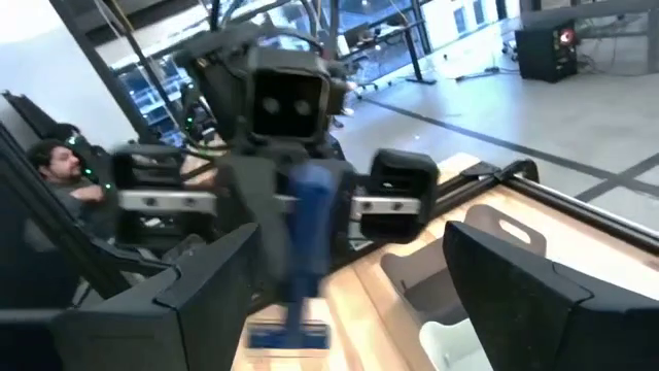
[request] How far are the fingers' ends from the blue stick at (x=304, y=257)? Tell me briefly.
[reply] About 1.2 in.
